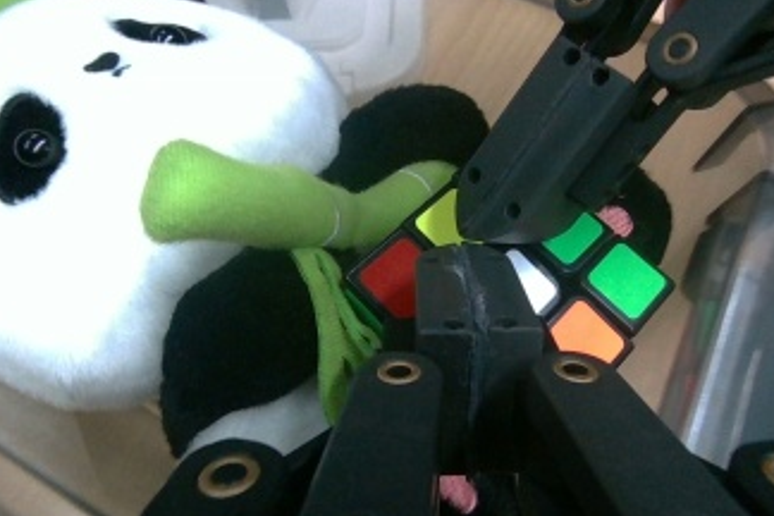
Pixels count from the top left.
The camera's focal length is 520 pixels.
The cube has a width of 13 mm.
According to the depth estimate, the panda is 117 mm from the camera.
